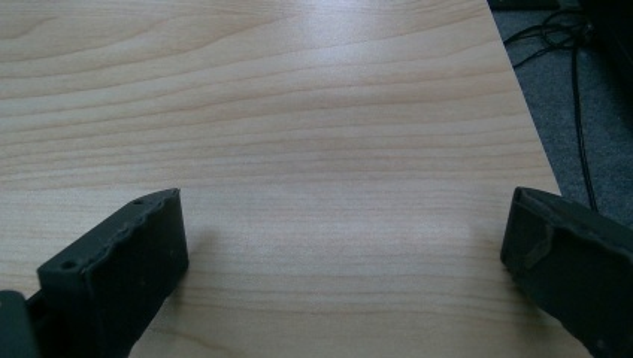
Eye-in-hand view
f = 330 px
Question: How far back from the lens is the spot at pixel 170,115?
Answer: ~0.120 m

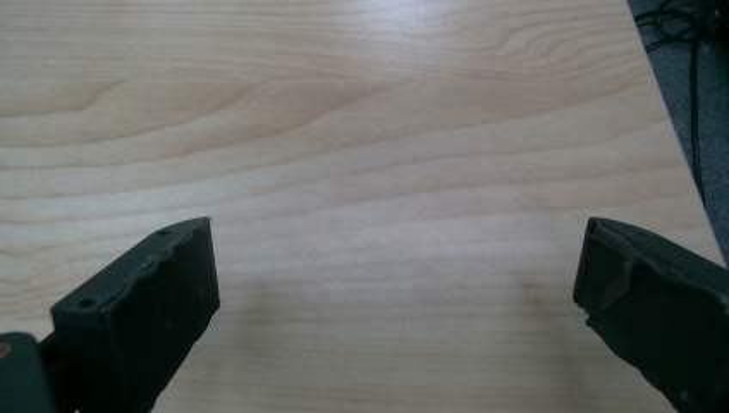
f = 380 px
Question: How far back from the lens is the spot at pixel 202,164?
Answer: ~0.124 m

